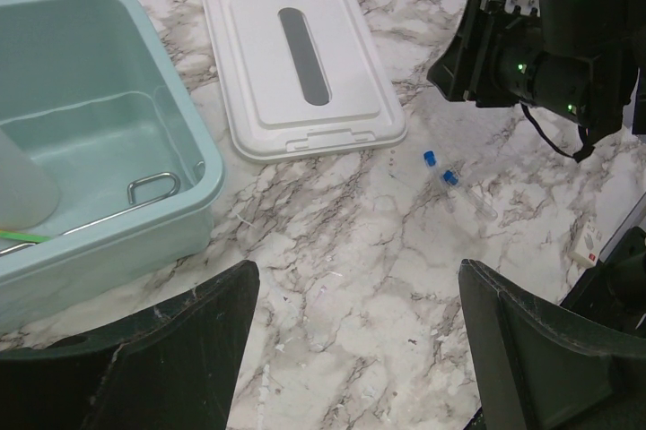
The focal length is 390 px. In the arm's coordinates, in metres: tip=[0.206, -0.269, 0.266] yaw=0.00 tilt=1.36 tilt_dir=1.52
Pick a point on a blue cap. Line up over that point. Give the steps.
Blue cap: at (448, 176)
Where the gripper would land: (304, 359)
Gap right in the image: about 0.159 m
Gap up in the image: about 0.221 m
Image right, in the arm's axes = (cos(yaw), sin(yaw)) = (cos(0.00), sin(0.00)) = (1.000, 0.000)
Image up, in the arm's axes = (-sin(yaw), cos(yaw)) = (0.000, 1.000)
Move = gap right * image right + gap up * image up = 0.159 * (1.000, 0.000) + 0.221 * (0.000, 1.000) = (0.159, 0.221) m
Target = tip + move = (0.206, -0.269) + (0.159, 0.221) = (0.365, -0.048) m
Length of the move = sqrt(0.159^2 + 0.221^2) = 0.272 m
Already lined up (within 0.02 m)? 0.272 >= 0.02, so no
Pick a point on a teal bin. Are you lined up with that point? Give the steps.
Teal bin: at (97, 114)
Where the gripper would land: (304, 359)
Gap right in the image: about -0.226 m
Gap up in the image: about 0.220 m
Image right, in the arm's axes = (cos(yaw), sin(yaw)) = (cos(0.00), sin(0.00)) = (1.000, 0.000)
Image up, in the arm's axes = (-sin(yaw), cos(yaw)) = (0.000, 1.000)
Move = gap right * image right + gap up * image up = -0.226 * (1.000, 0.000) + 0.220 * (0.000, 1.000) = (-0.226, 0.220) m
Target = tip + move = (0.206, -0.269) + (-0.226, 0.220) = (-0.020, -0.049) m
Length of the move = sqrt((-0.226)^2 + 0.220^2) = 0.315 m
Lined up (within 0.02 m)? 0.315 >= 0.02, so no
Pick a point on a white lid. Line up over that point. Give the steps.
White lid: at (327, 109)
Where the gripper would land: (304, 359)
Gap right in the image: about 0.001 m
Gap up in the image: about 0.286 m
Image right, in the arm's axes = (cos(yaw), sin(yaw)) = (cos(0.00), sin(0.00)) = (1.000, 0.000)
Image up, in the arm's axes = (-sin(yaw), cos(yaw)) = (0.000, 1.000)
Move = gap right * image right + gap up * image up = 0.001 * (1.000, 0.000) + 0.286 * (0.000, 1.000) = (0.001, 0.286) m
Target = tip + move = (0.206, -0.269) + (0.001, 0.286) = (0.207, 0.017) m
Length of the move = sqrt(0.001^2 + 0.286^2) = 0.286 m
Already lined up (within 0.02 m)? 0.286 >= 0.02, so no
